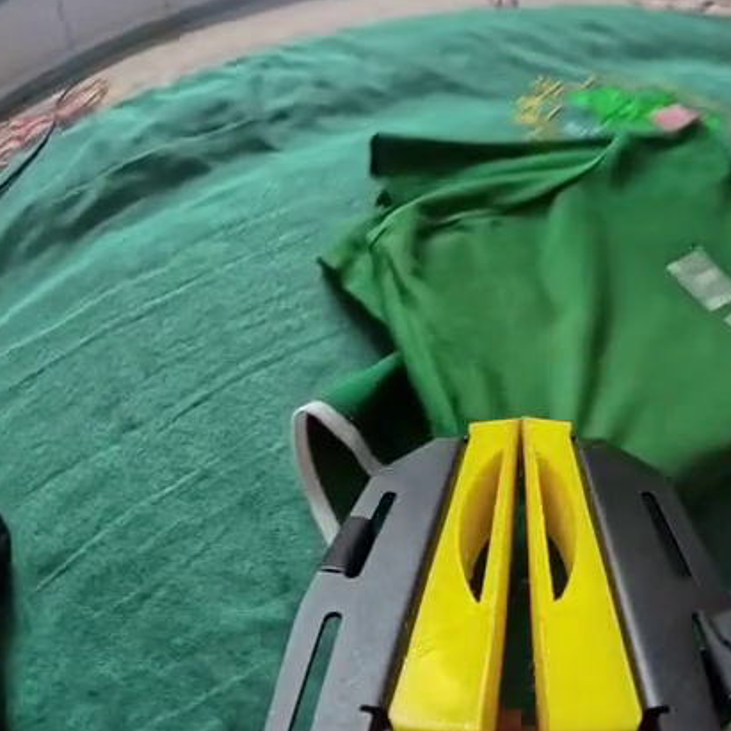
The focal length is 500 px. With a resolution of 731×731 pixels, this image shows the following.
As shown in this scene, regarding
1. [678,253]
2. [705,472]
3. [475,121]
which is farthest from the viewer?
[475,121]

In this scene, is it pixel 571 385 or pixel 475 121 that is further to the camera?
pixel 475 121

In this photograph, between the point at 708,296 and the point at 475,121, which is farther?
the point at 475,121

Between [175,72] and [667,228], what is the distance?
0.706m

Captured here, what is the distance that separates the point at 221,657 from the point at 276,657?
35 millimetres

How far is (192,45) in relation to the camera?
74.4cm

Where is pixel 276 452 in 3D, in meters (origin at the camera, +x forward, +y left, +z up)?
(0.310, 0.056, -0.052)

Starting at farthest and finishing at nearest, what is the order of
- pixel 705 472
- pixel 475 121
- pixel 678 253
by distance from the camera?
pixel 475 121, pixel 678 253, pixel 705 472

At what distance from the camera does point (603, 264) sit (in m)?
0.334

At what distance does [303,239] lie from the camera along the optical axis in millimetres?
414

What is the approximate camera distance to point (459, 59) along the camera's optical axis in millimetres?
578

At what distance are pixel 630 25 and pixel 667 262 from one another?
61.7 cm

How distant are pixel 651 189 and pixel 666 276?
11.6 centimetres

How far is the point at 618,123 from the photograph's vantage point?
0.492 m

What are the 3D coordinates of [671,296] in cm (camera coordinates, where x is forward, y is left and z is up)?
(31.6, -21.7, 5.7)

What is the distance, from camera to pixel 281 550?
27.6 centimetres

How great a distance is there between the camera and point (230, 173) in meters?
0.506

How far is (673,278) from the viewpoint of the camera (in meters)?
0.326

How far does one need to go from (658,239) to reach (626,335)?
12.2 cm

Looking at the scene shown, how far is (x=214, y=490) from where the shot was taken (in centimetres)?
30.4

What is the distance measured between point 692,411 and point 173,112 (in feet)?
1.968

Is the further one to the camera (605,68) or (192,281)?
(605,68)

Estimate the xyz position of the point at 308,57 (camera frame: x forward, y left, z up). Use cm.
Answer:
(59.3, 9.5, 38.7)
